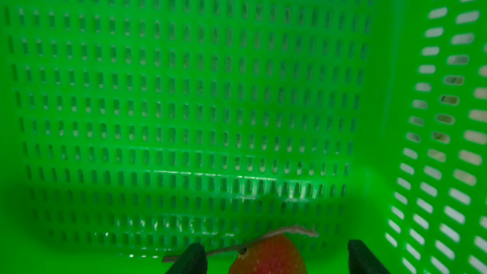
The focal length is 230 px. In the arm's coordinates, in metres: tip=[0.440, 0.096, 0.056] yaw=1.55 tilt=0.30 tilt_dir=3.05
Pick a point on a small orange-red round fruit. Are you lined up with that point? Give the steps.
Small orange-red round fruit: pixel (268, 272)
Spot straight below the gripper: (270, 205)
Gap right in the picture: about -0.001 m
Gap up in the picture: about -0.018 m
Picture right, in the arm's axes = (cos(yaw), sin(yaw)) = (cos(1.55), sin(1.55)) = (0.021, 1.000)
Picture up, in the arm's axes = (-sin(yaw), cos(yaw)) = (-1.000, 0.021)
Move = gap right * picture right + gap up * picture up = -0.001 * (0.021, 1.000) + (-0.018) * (-1.000, 0.021) = (0.018, -0.001) m
New position = tip + move = (0.440, 0.096) + (0.018, -0.001) = (0.458, 0.095) m
Length of the move = sqrt(0.018^2 + (-0.001)^2) = 0.018 m
Lined up (within 0.02 m)? 0.018 < 0.02, so yes
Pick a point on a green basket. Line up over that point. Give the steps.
Green basket: pixel (209, 86)
Spot straight below the gripper: (270, 205)
Gap right in the picture: about -0.030 m
Gap up in the picture: about 0.063 m
Picture right, in the arm's axes = (cos(yaw), sin(yaw)) = (cos(1.55), sin(1.55)) = (0.021, 1.000)
Picture up, in the arm's axes = (-sin(yaw), cos(yaw)) = (-1.000, 0.021)
Move = gap right * picture right + gap up * picture up = -0.030 * (0.021, 1.000) + 0.063 * (-1.000, 0.021) = (-0.064, -0.029) m
New position = tip + move = (0.440, 0.096) + (-0.064, -0.029) = (0.376, 0.067) m
Length of the move = sqrt((-0.064)^2 + (-0.029)^2) = 0.070 m
Lined up before moving (within 0.02 m)? 0.070 >= 0.02, so no
